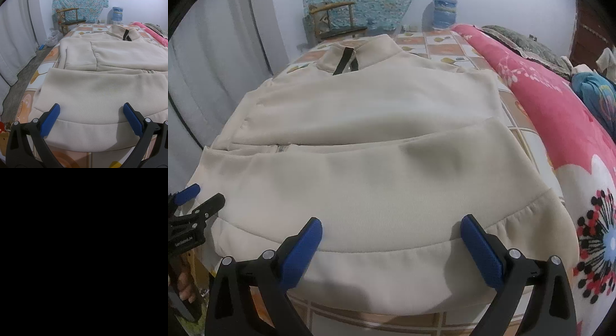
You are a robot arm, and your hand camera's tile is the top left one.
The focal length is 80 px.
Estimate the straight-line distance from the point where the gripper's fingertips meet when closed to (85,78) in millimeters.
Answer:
43

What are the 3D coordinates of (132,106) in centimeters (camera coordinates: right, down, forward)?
(7.7, 3.6, 10.6)

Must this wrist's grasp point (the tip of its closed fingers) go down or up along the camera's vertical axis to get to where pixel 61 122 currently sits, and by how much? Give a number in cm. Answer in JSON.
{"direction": "down", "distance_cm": 2.6}

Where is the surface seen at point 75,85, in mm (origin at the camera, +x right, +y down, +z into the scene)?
(-15, 2, 139)

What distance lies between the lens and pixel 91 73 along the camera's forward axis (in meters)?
0.138

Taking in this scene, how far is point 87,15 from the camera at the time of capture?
140.7cm

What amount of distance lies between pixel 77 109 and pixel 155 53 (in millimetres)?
305

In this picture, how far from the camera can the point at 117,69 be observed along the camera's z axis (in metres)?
0.141

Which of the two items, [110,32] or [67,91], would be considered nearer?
[67,91]

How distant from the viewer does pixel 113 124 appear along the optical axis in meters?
0.096

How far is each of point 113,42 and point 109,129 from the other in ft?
0.779

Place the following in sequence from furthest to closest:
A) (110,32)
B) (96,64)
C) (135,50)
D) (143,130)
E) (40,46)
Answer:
(40,46)
(110,32)
(135,50)
(96,64)
(143,130)

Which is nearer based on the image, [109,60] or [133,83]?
[133,83]

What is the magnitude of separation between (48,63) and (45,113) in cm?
17.2

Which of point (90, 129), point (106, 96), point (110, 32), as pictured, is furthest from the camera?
point (110, 32)

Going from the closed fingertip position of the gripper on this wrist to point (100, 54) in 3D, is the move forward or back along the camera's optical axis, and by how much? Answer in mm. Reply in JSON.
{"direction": "forward", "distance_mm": 42}

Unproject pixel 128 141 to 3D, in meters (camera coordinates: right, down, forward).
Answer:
(0.059, 0.081, 0.076)

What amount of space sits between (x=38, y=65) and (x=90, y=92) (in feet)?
4.124

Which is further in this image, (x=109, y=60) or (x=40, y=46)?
(x=40, y=46)

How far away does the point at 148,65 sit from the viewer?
5.54 inches

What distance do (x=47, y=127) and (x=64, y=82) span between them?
86 millimetres

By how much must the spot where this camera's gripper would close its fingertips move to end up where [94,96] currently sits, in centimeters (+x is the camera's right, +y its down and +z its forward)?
(0.5, -1.1, -0.4)

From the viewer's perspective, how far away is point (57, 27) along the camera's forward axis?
1.575m

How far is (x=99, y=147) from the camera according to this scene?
8.1cm

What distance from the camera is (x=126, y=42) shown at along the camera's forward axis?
0.214 meters

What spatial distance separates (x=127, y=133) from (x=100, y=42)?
0.240 meters

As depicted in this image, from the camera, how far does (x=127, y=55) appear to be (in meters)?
0.176
